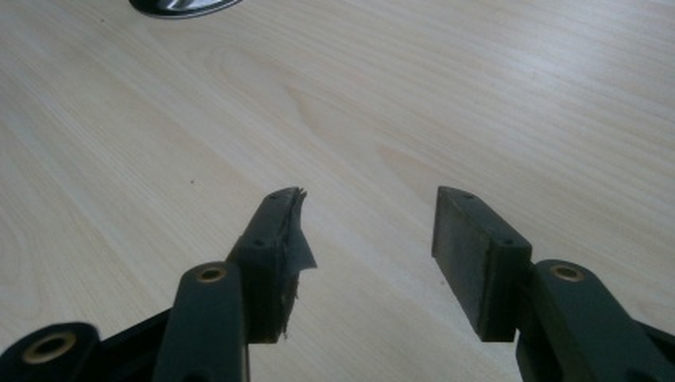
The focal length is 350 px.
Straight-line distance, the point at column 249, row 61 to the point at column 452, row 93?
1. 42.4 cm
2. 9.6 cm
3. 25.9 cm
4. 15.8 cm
4.
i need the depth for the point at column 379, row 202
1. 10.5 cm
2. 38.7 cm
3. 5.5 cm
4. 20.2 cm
4.
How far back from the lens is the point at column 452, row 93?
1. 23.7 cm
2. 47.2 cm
1.
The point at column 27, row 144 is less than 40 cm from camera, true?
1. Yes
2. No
1.
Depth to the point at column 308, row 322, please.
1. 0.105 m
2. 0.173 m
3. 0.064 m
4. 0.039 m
2.
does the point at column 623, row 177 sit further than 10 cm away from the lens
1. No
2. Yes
2.
